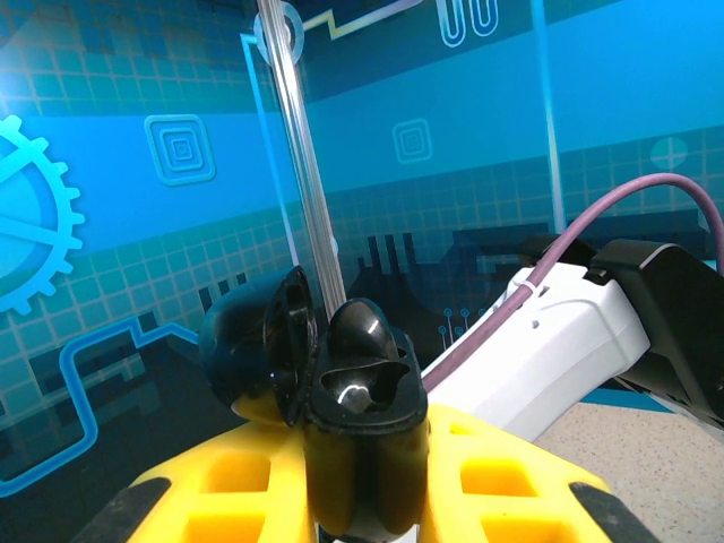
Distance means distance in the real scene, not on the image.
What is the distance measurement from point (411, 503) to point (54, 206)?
68.5 centimetres

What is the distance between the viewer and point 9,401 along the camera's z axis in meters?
0.540

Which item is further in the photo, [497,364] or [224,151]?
[224,151]

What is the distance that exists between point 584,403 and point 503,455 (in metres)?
0.757

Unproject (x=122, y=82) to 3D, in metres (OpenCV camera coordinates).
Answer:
(-0.367, -0.289, 0.668)

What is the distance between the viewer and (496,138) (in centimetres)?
73.9

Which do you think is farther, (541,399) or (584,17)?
(584,17)

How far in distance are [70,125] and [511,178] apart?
67.7cm

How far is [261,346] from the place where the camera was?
0.211ft

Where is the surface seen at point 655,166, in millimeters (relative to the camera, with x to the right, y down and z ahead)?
(424, -150, 630)

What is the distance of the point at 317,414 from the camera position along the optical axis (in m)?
0.064

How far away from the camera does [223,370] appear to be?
6.5 centimetres

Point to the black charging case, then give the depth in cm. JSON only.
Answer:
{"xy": [362, 379], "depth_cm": 7.6}

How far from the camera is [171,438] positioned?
0.711 meters

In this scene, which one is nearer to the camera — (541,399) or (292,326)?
(292,326)

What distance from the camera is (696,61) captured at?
57.3 centimetres

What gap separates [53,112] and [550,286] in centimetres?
67.3

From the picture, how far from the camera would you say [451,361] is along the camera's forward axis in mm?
221
